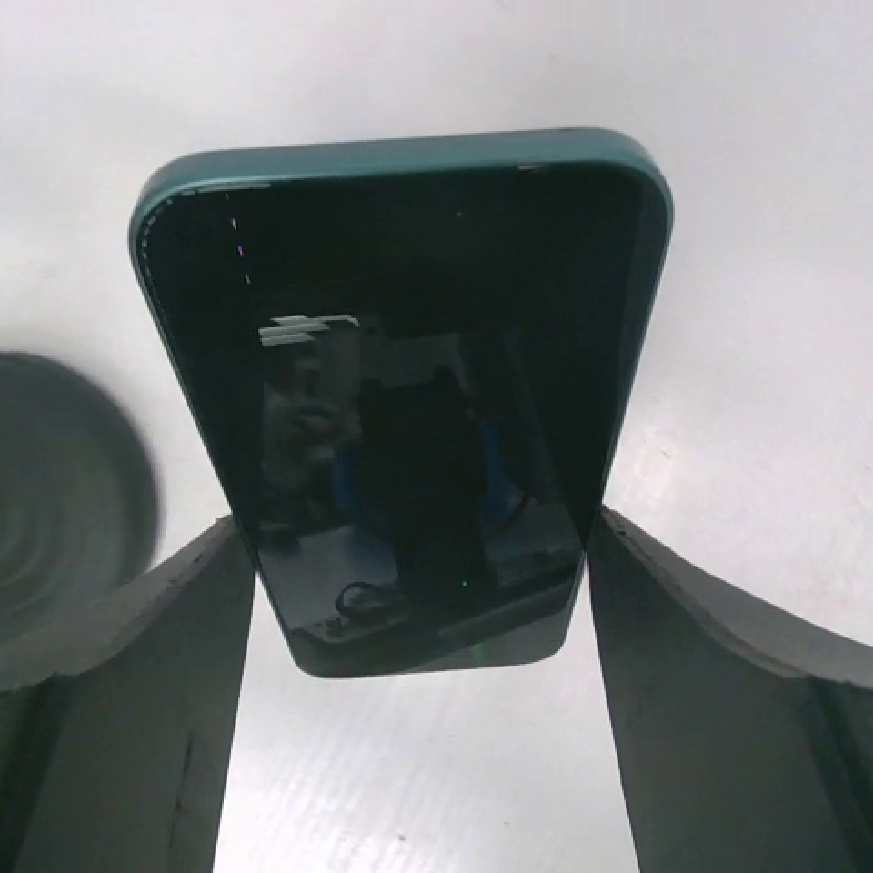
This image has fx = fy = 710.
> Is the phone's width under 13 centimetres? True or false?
true
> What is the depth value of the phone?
10 centimetres
